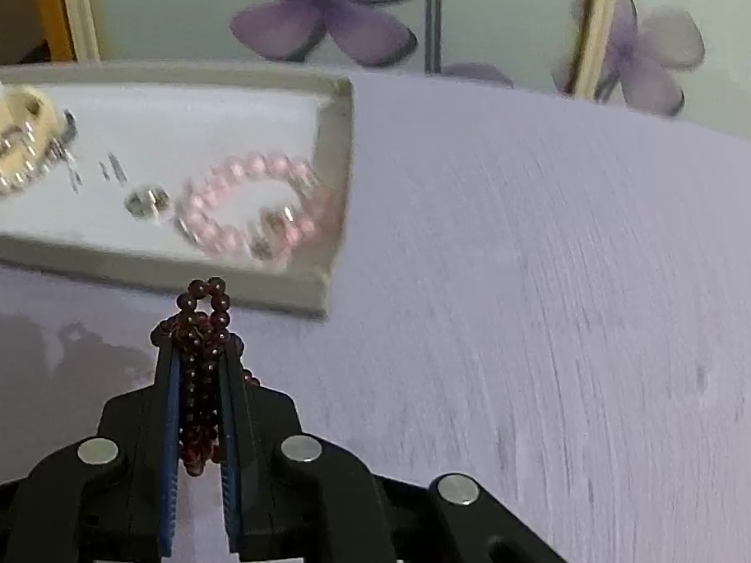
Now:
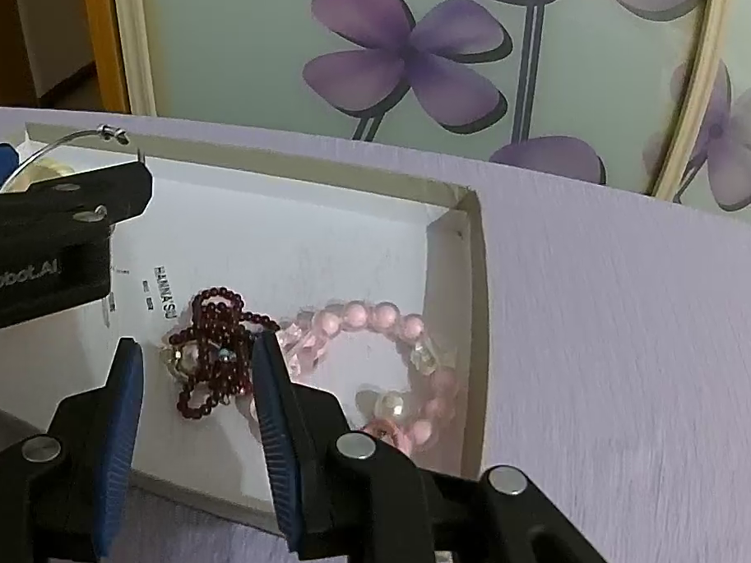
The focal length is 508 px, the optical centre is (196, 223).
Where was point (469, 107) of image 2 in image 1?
[381, 44]
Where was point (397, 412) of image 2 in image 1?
[288, 214]
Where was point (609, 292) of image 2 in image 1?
[475, 149]
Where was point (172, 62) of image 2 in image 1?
[114, 28]
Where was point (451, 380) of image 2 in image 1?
[331, 196]
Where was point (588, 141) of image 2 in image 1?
[497, 67]
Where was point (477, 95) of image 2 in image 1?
[388, 33]
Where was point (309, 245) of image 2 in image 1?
[223, 130]
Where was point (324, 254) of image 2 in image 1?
[235, 134]
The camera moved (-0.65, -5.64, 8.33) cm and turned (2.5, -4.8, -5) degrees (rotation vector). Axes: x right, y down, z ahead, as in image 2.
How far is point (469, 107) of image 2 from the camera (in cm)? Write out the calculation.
Same point in image 1: (381, 44)
Lens distortion: too large to triangulate
Depth by eye ~ 59.3 cm
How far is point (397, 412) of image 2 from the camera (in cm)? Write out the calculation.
Same point in image 1: (288, 214)
Lens distortion: too large to triangulate
Depth by eye ~ 16.5 cm
